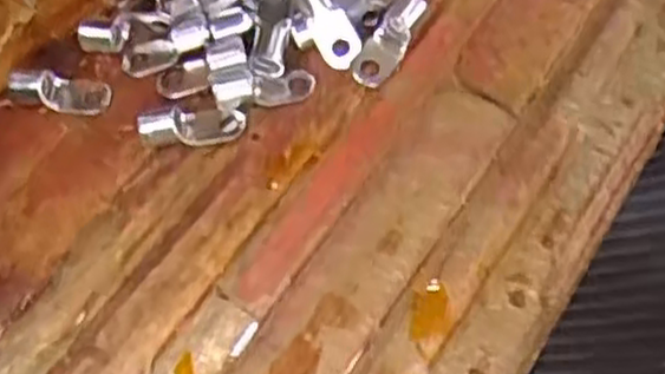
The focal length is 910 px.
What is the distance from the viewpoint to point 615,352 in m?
0.477

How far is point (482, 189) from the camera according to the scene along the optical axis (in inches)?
10.19

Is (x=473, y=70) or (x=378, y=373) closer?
(x=378, y=373)

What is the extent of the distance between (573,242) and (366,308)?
2.32 inches

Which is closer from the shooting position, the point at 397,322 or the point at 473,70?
the point at 397,322

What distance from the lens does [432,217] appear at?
0.257 metres

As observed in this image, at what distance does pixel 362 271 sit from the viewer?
0.252m

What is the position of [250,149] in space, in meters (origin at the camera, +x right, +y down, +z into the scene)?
(-0.025, -0.012, 0.277)

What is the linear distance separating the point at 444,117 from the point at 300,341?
0.079m

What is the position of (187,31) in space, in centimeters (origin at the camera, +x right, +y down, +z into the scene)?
(-4.7, -5.1, 29.5)

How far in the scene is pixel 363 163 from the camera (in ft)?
0.880

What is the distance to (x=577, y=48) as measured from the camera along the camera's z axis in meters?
0.275

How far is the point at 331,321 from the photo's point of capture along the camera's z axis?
0.247 metres

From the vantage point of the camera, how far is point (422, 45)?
0.281 m

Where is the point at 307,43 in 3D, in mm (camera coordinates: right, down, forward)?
(-8, -45, 284)

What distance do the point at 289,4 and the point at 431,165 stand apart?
70mm

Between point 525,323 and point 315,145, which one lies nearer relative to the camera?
point 525,323

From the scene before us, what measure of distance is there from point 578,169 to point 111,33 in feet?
0.509

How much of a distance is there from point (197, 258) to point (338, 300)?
0.144ft

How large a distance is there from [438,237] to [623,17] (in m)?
0.092

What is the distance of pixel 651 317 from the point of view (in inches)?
18.24
